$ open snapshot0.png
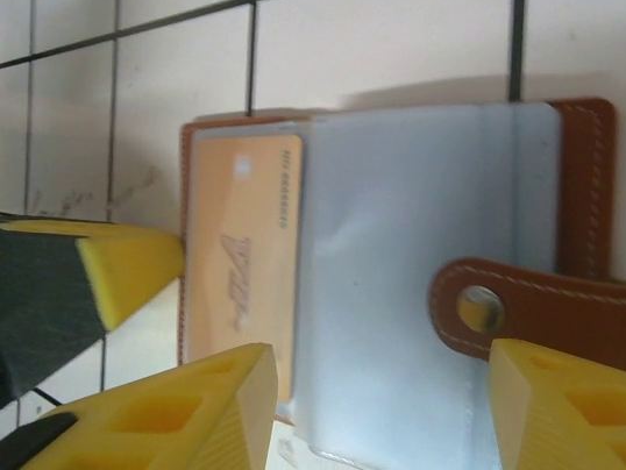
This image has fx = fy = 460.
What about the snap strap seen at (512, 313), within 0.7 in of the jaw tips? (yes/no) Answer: no
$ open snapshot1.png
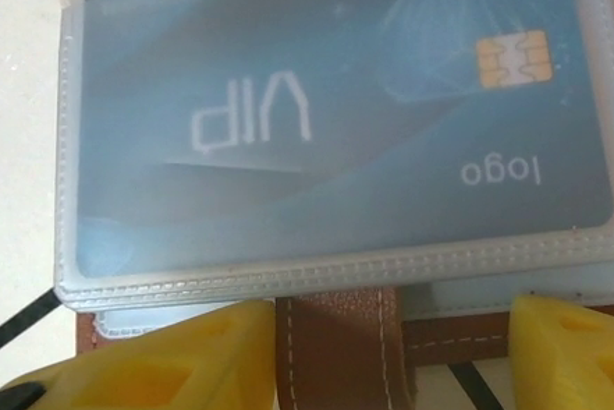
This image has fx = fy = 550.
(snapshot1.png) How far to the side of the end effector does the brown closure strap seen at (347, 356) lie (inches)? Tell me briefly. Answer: Best guess: 0.3 in to the left.
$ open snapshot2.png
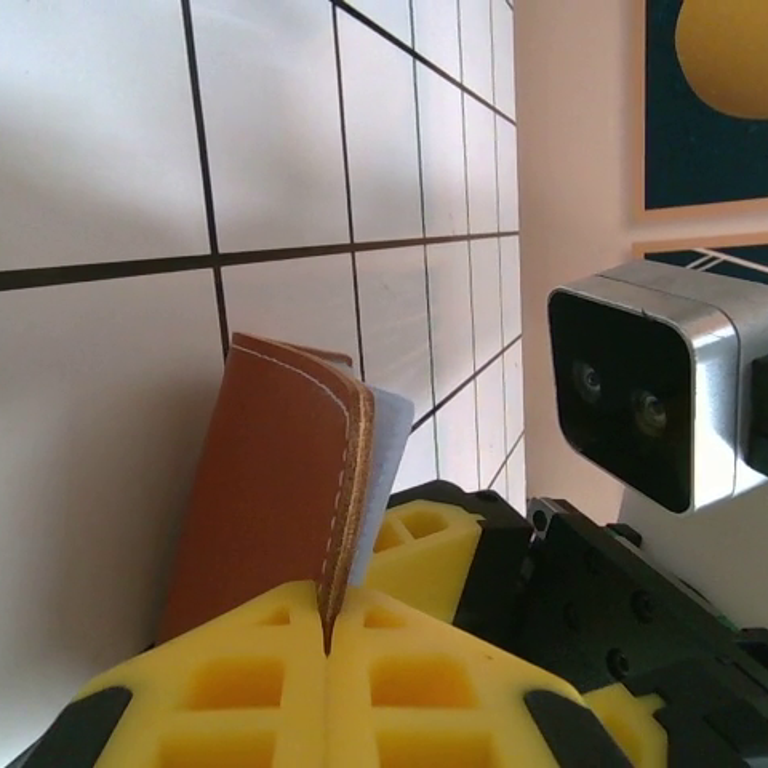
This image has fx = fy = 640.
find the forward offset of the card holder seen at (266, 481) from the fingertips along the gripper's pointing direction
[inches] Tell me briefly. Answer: I'd say 1.4 in.
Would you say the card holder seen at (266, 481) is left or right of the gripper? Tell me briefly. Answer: Should be left.
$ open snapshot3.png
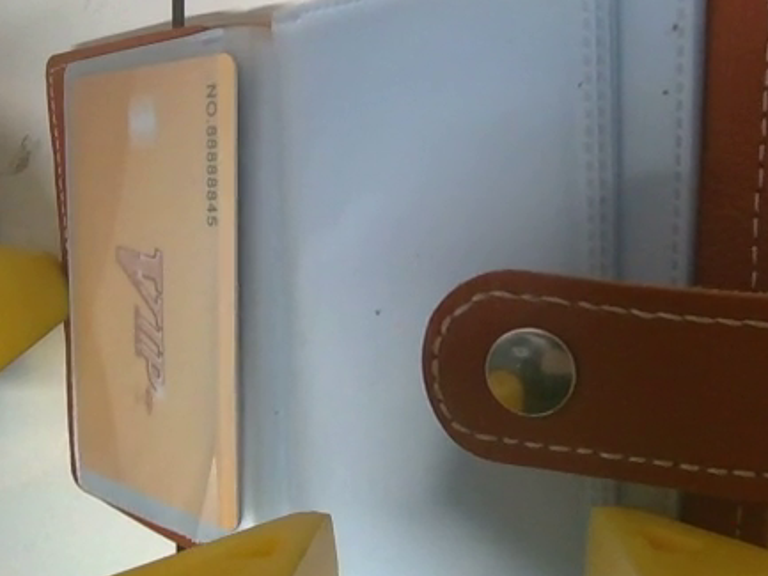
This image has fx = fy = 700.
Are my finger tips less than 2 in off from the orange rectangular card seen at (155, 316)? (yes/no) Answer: no
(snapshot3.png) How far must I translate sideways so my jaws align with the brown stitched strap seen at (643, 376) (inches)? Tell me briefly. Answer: Best guess: 0.7 in to the right.
